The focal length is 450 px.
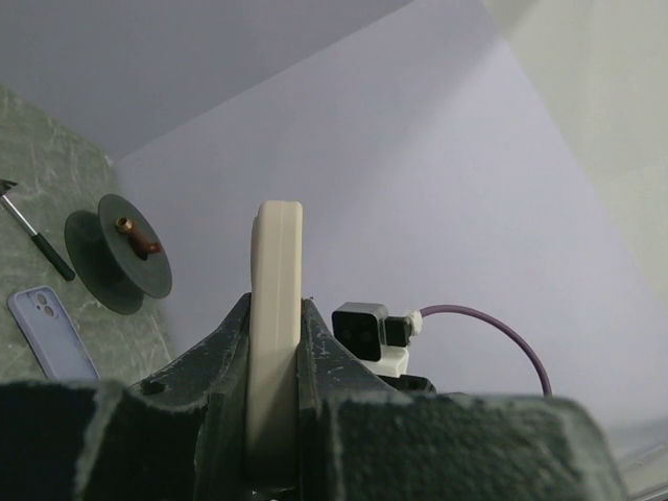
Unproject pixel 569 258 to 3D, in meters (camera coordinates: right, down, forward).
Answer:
(0.448, 0.015, 0.894)

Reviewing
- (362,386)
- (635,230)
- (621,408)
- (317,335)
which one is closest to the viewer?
(362,386)

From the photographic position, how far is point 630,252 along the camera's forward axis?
2.926 feet

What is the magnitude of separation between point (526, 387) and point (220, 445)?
90.3cm

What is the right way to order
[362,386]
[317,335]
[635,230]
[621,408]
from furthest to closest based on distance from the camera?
[635,230]
[621,408]
[317,335]
[362,386]

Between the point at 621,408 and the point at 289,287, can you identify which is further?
the point at 621,408

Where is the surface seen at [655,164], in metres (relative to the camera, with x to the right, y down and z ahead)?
(0.635, -0.170, 0.935)

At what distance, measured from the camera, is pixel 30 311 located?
1.715 feet

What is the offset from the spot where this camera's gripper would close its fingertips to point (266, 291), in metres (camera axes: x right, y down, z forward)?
(0.001, -0.008, -0.039)

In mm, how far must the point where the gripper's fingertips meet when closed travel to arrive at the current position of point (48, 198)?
685

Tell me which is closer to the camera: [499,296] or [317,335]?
[317,335]

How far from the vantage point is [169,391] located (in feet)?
0.234

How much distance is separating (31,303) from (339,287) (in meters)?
0.533

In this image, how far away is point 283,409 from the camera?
96mm

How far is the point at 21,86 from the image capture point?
70.7 centimetres

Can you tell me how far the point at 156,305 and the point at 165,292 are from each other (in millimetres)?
110

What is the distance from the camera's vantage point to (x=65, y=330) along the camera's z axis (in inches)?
22.30

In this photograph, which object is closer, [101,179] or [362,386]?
[362,386]

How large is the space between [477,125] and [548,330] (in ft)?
1.391

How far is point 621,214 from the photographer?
3.030 feet

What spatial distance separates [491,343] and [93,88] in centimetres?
87.6

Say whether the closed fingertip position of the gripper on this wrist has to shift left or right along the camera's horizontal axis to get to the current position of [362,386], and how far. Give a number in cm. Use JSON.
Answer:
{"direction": "right", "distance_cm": 2.2}

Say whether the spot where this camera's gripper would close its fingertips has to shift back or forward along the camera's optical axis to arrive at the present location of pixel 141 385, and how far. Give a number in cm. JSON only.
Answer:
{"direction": "back", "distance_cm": 7.3}

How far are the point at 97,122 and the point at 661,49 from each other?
1.152 m

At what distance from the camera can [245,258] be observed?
3.028 feet

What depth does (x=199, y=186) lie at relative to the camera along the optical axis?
37.92 inches

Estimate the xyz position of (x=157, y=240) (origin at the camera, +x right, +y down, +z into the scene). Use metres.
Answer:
(-0.333, -0.019, 0.824)
